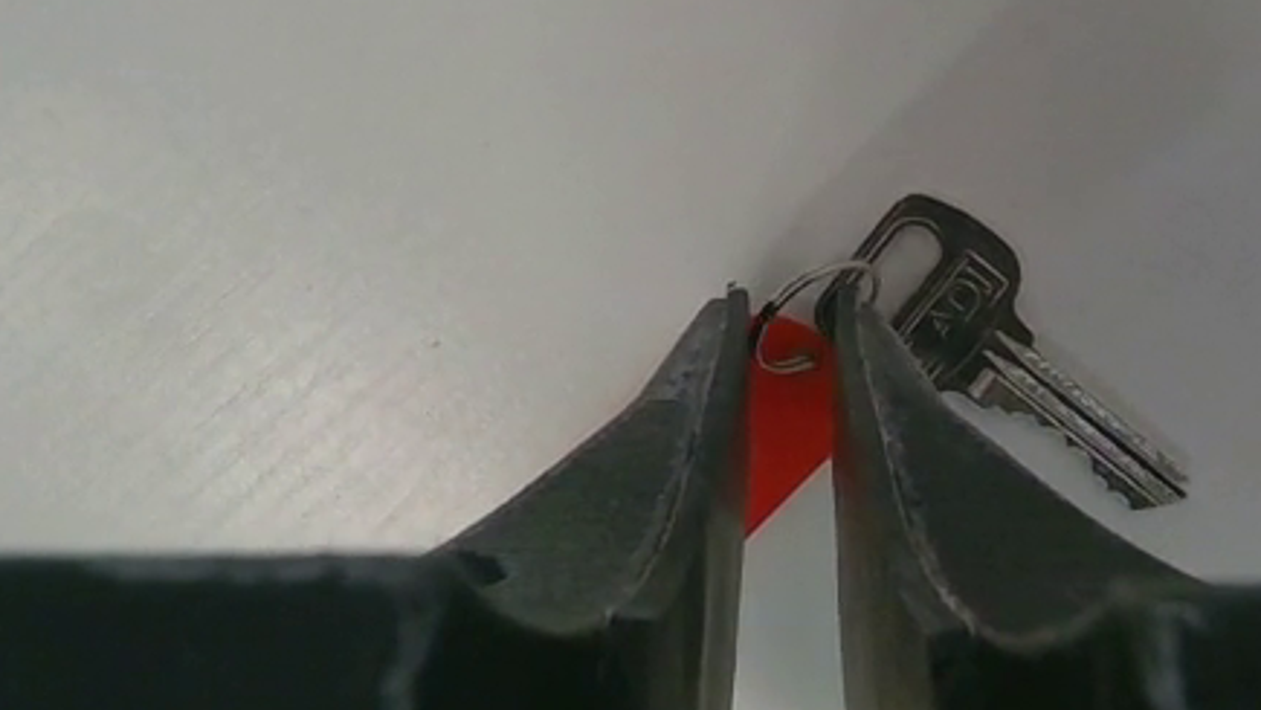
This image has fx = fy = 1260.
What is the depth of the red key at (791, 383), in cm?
16.2
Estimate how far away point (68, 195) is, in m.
0.154
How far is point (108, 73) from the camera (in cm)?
15.3
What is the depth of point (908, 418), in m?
0.105
